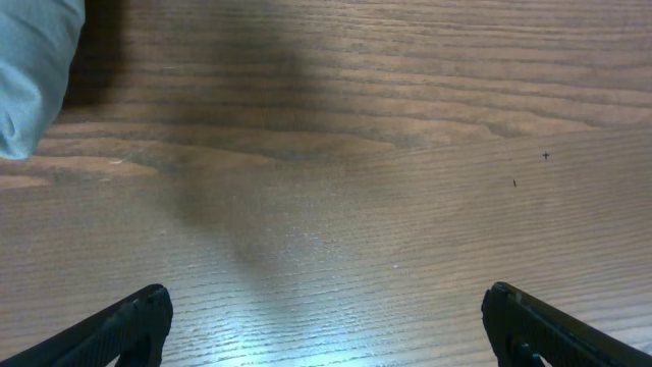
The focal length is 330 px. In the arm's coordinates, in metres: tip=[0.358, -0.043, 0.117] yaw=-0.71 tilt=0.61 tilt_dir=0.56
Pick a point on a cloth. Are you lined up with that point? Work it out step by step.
Cloth: at (42, 23)
Where the gripper would land if lowered vertically: (287, 258)
Offset right in the image ≈ -0.110 m
Offset up in the image ≈ 0.102 m
Image right, in the arm's axes = (cos(yaw), sin(yaw)) = (cos(-0.71), sin(-0.71)) = (0.758, -0.652)
Image up, in the arm's axes = (-sin(yaw), cos(yaw)) = (0.652, 0.758)
Move = offset right · image right + offset up · image up = -0.110 · (0.758, -0.652) + 0.102 · (0.652, 0.758) = (-0.017, 0.149) m
Goal = tip + move = (0.358, -0.043) + (-0.017, 0.149) = (0.341, 0.106) m
Length of the move = √((-0.017)² + 0.149²) = 0.150 m
Lined up (within 0.02 m)? 0.150 ≥ 0.02, so no
